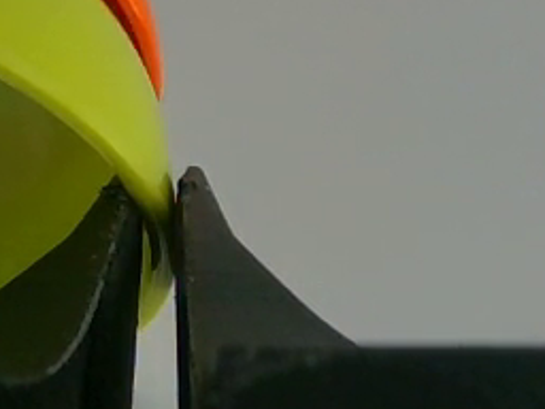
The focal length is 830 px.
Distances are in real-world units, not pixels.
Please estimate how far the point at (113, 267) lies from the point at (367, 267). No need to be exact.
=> 569 mm.
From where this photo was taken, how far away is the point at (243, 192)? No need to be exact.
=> 584 mm.
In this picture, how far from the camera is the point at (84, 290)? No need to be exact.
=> 88 mm.
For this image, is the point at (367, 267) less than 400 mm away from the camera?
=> No.
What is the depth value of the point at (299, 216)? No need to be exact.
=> 607 mm.
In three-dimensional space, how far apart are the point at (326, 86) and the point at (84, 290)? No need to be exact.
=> 415 mm.
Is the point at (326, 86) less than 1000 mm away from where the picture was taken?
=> Yes.
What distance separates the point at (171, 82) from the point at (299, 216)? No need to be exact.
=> 162 mm.
